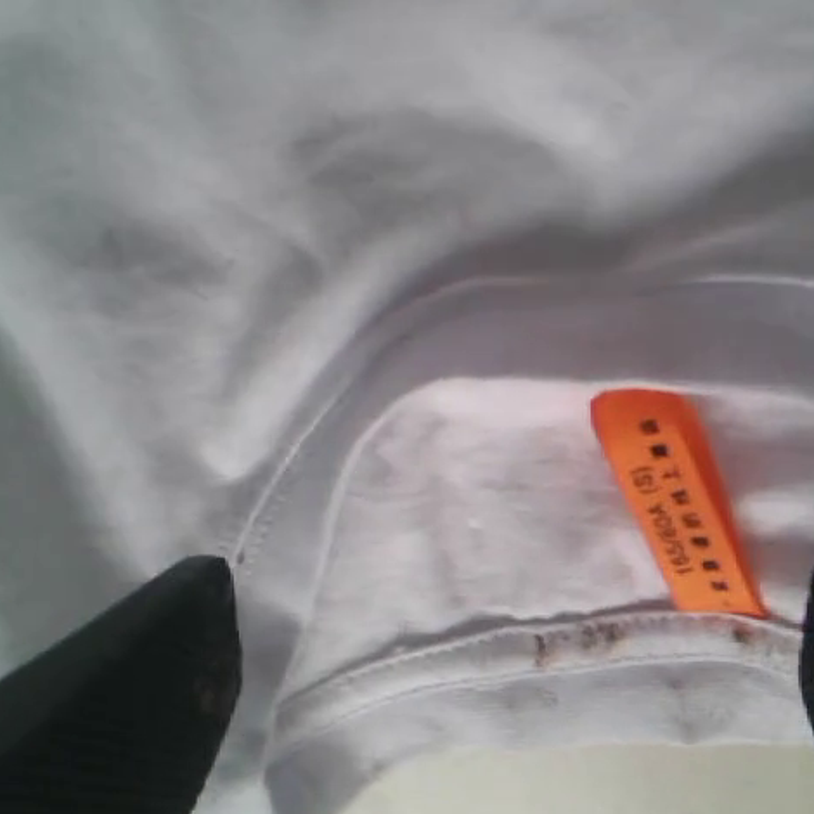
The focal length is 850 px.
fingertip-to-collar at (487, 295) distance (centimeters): 5
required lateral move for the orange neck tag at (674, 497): right
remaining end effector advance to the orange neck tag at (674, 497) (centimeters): 3
